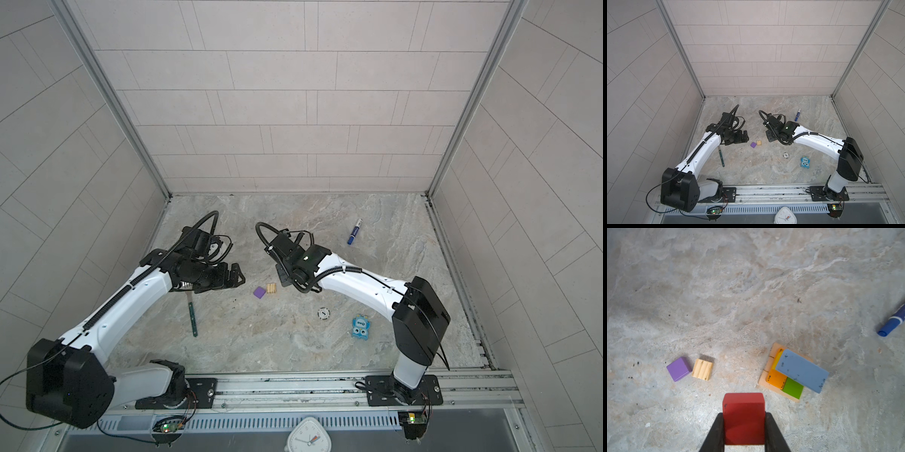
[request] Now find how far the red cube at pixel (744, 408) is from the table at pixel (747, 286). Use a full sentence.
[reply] Measured point to point, the table at pixel (747, 286) and the red cube at pixel (744, 408) are 22.2cm apart.
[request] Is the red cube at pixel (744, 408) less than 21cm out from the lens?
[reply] Yes
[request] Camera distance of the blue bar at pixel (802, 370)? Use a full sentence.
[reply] As far as I can tell, the blue bar at pixel (802, 370) is 16.3cm from the camera.
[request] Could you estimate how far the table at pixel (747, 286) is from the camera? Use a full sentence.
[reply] The depth of the table at pixel (747, 286) is 25.4cm.
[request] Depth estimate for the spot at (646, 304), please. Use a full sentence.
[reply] The camera is separated from the spot at (646, 304) by 22.7cm.
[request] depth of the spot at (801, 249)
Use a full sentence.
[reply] The spot at (801, 249) has a depth from the camera of 27.8cm.
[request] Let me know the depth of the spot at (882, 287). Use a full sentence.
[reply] From where the picture was taken, the spot at (882, 287) is about 28.3cm away.
